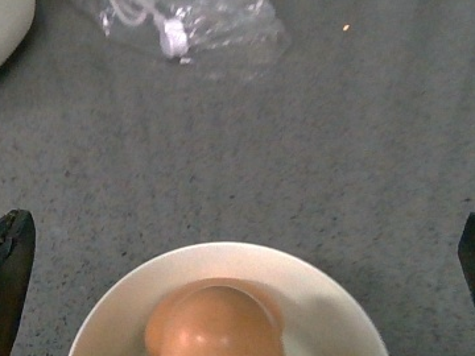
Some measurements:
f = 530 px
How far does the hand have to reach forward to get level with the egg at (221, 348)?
2.8 cm
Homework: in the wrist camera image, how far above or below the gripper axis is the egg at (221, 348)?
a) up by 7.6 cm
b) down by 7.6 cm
b
